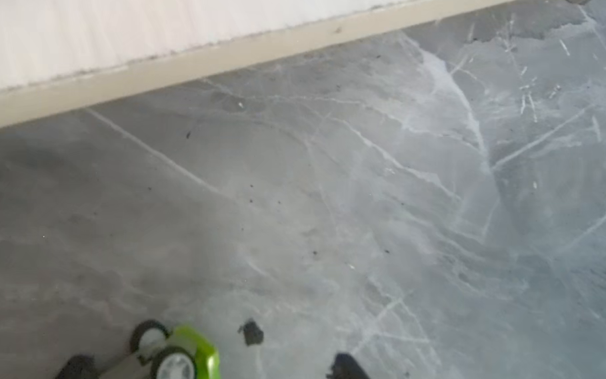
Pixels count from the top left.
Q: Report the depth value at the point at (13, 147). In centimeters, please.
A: 12.4 cm
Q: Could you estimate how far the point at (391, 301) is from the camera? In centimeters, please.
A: 17.1 cm
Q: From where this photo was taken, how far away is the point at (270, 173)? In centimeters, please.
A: 15.9 cm
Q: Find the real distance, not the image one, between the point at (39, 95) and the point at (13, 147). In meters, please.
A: 0.064 m
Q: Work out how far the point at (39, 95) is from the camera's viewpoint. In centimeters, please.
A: 7.5 cm
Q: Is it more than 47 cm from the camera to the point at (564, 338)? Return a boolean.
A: False
